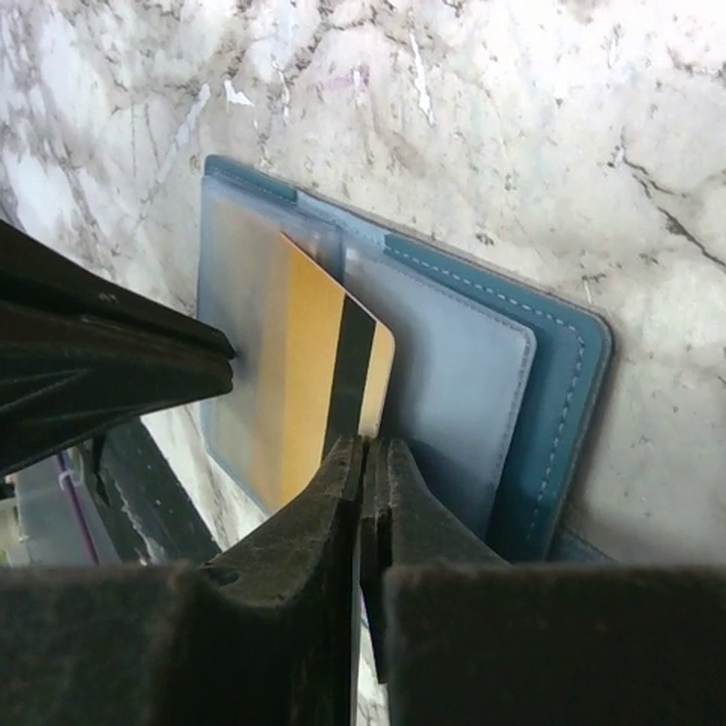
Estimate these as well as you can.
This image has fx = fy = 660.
Input: To hold on to the blue cover at (573, 333) for as long as possible while panning, which way should the camera go, left or right?
Output: right
Input: Which side of the blue cover at (573, 333) would you tap to send it toward the middle of the picture, left or right?
Output: right
